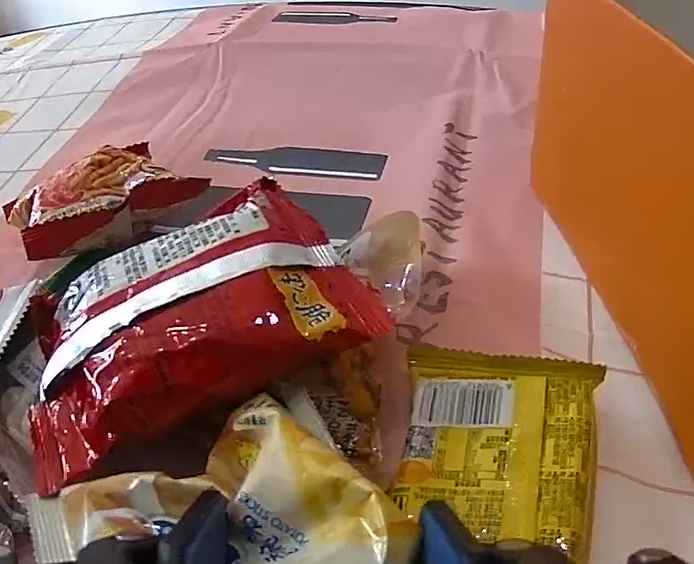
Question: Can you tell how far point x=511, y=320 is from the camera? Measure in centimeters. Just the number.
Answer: 24.5

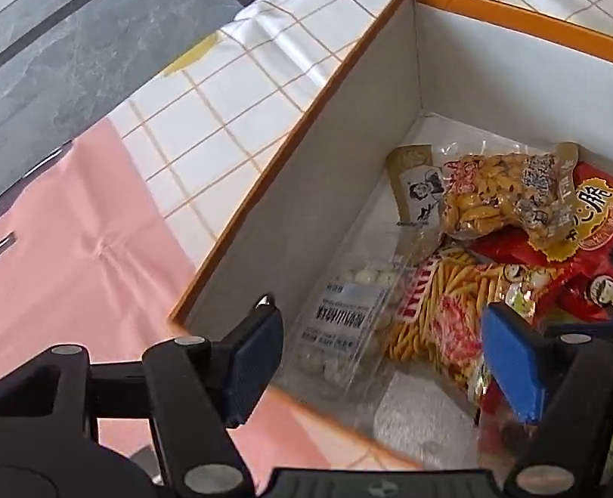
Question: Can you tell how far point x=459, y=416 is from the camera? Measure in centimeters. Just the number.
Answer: 27.4

